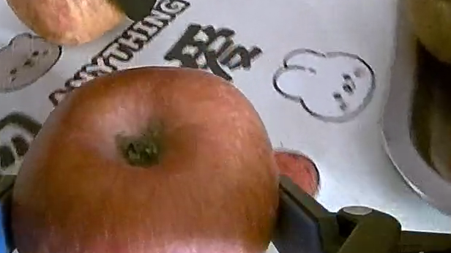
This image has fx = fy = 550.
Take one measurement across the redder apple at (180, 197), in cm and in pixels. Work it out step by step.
Physical size ≈ 5.7 cm
Endpoints: (12, 197), (278, 197)
Size in the image = 278 − 12 = 266 px
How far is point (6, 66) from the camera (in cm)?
24.3
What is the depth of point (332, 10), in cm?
24.6
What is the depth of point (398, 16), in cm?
22.9
